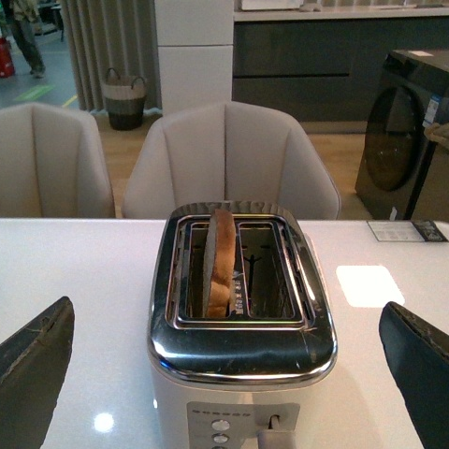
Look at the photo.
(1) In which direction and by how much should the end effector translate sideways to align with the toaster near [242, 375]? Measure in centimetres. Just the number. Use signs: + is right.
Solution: 2.5
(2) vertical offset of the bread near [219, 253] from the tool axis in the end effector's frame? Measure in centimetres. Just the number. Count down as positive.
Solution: 11.0
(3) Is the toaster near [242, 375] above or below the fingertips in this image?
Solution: below
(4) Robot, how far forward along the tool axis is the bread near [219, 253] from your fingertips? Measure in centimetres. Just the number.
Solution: 19.1
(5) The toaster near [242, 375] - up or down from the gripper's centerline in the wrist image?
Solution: down
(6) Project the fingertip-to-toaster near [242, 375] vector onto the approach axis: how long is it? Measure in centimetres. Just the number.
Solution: 9.7
